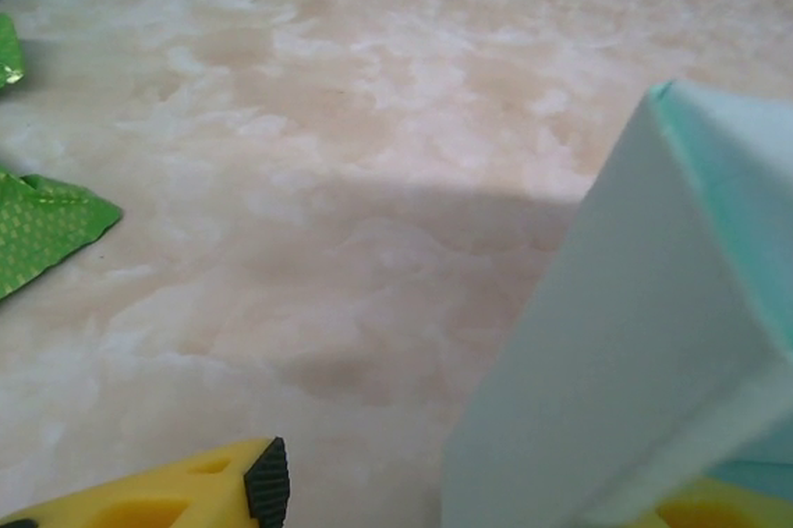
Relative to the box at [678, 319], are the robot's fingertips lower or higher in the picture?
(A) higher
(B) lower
B
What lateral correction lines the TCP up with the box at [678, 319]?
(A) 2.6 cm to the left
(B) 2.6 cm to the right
B
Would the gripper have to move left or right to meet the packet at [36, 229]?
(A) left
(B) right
A
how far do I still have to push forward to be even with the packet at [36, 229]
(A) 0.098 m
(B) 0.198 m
A
